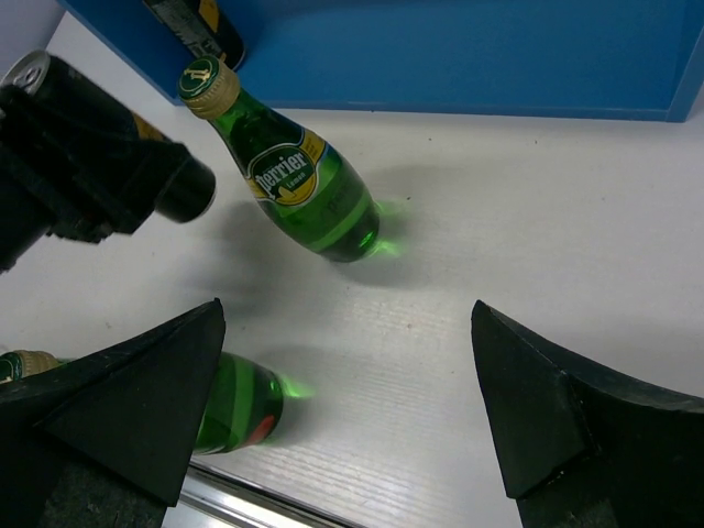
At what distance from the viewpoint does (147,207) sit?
291mm

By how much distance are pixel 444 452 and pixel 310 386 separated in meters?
0.110

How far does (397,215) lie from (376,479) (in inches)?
7.73

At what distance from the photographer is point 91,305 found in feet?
1.484

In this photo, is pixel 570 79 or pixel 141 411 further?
pixel 570 79

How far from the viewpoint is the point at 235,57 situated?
0.472 m

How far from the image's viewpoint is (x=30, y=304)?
1.613 feet

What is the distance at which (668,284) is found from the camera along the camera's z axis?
0.267 meters

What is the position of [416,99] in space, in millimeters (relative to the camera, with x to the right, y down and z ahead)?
(48, -142, 377)

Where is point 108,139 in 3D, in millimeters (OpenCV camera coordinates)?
(-159, -77, 269)

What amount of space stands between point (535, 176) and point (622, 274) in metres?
0.093

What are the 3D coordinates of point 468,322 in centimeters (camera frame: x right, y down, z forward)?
(7.5, 4.3, 30.4)

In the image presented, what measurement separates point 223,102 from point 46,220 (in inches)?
5.61

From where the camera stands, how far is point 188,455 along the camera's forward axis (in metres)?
0.121

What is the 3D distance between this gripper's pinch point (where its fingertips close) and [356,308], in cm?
19.1

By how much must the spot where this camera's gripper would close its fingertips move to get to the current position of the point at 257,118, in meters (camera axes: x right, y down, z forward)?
(-0.049, -0.095, 0.080)

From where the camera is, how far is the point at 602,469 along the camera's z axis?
66 millimetres

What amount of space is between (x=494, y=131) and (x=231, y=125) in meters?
0.217

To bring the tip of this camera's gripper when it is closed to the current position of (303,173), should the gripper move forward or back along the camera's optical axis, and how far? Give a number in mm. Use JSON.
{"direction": "forward", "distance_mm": 105}

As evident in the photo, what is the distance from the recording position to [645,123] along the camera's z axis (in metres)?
0.305

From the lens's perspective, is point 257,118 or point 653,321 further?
point 653,321

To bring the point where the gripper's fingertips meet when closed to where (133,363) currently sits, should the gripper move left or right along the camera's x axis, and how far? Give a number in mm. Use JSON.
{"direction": "left", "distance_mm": 44}

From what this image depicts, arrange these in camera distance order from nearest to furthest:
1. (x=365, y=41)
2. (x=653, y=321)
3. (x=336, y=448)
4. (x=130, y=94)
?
1. (x=653, y=321)
2. (x=336, y=448)
3. (x=365, y=41)
4. (x=130, y=94)

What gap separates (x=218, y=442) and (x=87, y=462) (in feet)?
0.704

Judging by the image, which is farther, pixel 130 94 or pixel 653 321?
pixel 130 94

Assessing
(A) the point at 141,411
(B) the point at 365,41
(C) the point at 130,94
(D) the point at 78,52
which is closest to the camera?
(A) the point at 141,411

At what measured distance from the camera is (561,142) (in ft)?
1.061
